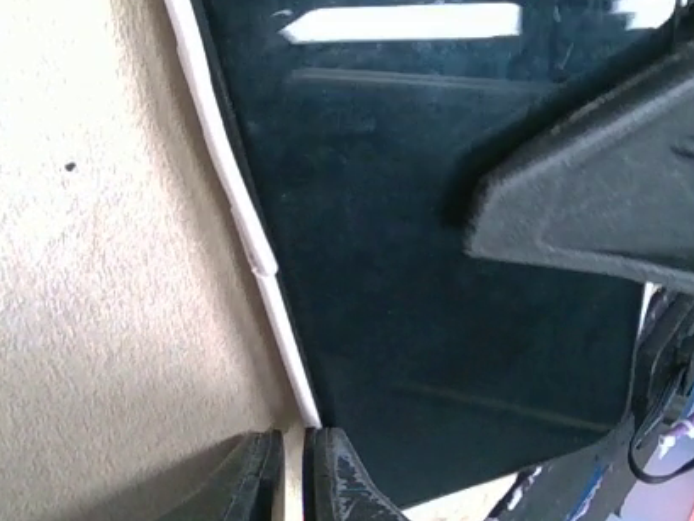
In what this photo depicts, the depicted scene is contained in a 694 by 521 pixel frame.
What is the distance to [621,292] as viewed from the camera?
0.152 m

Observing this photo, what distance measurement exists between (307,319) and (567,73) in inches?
2.39

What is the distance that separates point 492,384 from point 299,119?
7.7 cm

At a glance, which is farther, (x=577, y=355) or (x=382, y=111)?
(x=577, y=355)

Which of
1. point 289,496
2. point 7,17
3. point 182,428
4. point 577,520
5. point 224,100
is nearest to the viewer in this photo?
point 7,17

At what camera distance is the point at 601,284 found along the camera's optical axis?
150 mm

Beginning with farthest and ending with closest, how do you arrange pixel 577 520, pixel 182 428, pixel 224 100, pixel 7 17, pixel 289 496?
pixel 577 520
pixel 289 496
pixel 182 428
pixel 224 100
pixel 7 17

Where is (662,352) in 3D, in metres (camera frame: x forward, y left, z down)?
(0.364, -0.158, 0.046)

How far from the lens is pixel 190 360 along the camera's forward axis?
0.127m

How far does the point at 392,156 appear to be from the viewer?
0.404ft

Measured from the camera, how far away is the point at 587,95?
12.4cm

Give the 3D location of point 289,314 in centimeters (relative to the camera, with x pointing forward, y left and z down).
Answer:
(13.2, 1.1, 1.0)

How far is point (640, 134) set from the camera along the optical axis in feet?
0.376

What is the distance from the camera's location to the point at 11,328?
0.323 ft

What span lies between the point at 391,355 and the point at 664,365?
285 millimetres

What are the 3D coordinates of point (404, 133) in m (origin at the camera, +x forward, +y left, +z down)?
(0.122, -0.009, -0.021)

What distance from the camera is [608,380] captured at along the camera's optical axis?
0.551 ft

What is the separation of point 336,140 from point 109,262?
4.0cm

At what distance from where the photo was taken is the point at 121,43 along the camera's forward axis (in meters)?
0.101

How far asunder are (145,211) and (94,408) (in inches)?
1.27

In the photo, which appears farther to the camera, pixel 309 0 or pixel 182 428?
pixel 182 428

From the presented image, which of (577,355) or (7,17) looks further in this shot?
(577,355)

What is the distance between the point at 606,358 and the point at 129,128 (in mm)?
114
